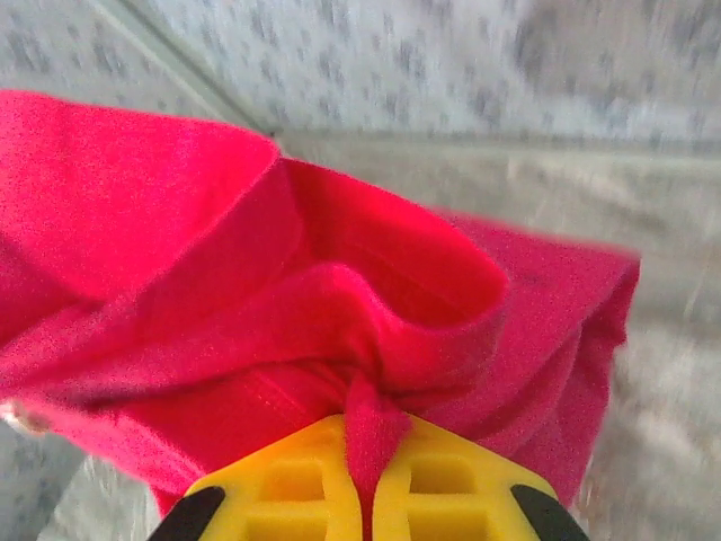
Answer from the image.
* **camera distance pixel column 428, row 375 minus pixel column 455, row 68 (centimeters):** -31.7
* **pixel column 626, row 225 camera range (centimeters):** 34.6
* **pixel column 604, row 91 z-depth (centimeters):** 35.1
